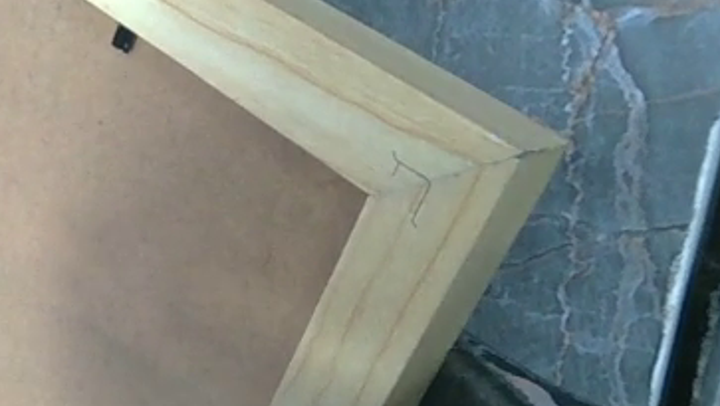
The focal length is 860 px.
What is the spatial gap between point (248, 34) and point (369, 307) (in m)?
0.044

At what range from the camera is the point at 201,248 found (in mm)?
173

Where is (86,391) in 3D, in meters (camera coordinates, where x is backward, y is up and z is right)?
(-0.194, -0.045, -0.065)

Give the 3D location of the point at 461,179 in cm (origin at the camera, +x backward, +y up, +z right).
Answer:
(-11.6, 0.3, 1.2)

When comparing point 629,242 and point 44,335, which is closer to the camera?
point 629,242

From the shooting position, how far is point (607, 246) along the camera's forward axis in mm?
159

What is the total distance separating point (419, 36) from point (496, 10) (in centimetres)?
1.6

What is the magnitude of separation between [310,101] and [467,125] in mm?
24

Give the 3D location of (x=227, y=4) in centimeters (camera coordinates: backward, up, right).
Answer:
(-12.8, 3.0, -2.0)

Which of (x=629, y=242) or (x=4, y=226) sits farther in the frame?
(x=4, y=226)

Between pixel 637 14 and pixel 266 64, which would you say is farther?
pixel 637 14

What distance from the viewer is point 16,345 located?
0.203 meters

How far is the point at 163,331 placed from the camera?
0.179 m

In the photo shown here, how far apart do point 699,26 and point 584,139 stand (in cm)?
2.5

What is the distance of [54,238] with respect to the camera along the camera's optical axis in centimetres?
19.4

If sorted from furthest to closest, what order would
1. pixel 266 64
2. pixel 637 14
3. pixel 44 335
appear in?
pixel 44 335, pixel 637 14, pixel 266 64

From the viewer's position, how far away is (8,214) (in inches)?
7.88

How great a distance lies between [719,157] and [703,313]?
26mm

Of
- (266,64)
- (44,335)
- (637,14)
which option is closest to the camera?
(266,64)

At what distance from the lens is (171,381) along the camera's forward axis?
0.592 feet

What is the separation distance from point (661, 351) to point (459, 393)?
0.157ft

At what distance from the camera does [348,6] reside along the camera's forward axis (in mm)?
182

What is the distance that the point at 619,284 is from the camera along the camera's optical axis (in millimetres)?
159
